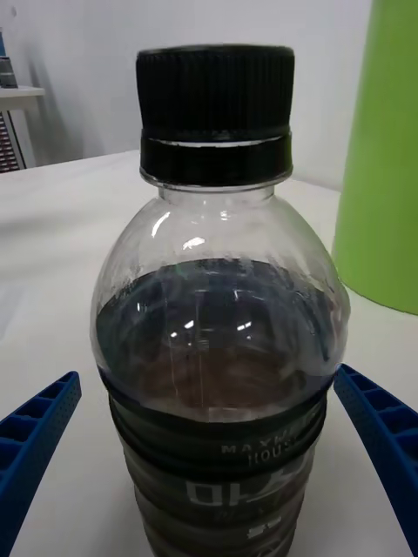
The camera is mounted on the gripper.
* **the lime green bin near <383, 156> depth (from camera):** 9.8 inches
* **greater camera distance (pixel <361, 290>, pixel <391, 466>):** pixel <361, 290>
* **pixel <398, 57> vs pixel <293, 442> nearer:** pixel <293, 442>
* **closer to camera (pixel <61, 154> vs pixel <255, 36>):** pixel <255, 36>
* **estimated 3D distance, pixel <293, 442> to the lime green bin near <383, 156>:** 9.3 inches
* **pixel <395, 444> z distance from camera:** 3.6 inches
